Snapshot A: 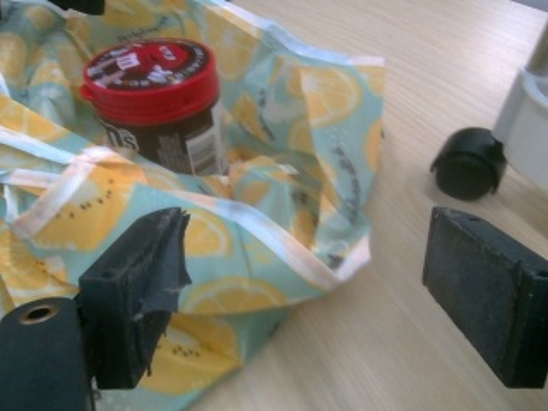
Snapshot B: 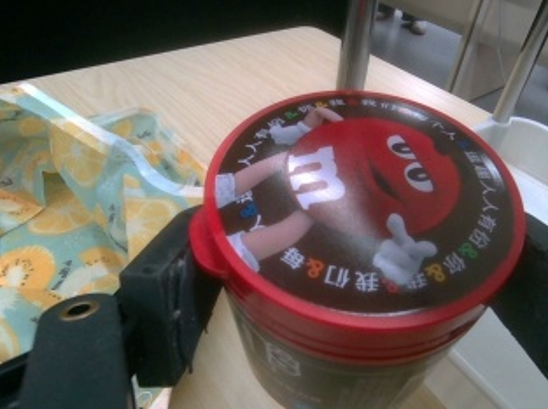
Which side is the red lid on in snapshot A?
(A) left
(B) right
A

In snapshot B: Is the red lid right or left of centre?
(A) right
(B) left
A

